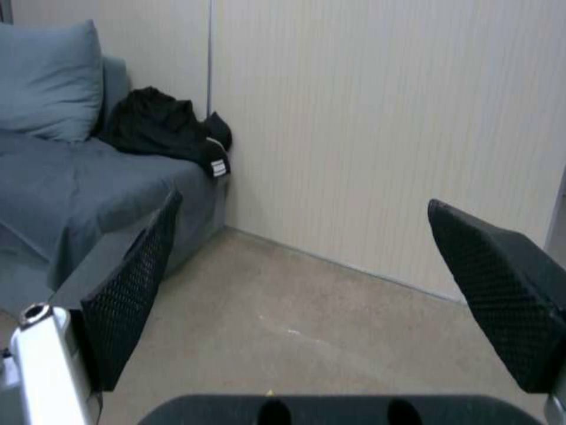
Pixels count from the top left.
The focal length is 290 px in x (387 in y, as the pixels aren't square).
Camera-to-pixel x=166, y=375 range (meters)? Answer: 0.696 m
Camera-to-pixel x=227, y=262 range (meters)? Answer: 1.147 m
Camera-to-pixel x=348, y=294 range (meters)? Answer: 1.048 m
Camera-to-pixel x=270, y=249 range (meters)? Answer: 1.266 m
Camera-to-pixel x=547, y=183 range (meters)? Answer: 0.914 m
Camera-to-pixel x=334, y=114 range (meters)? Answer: 1.122 m
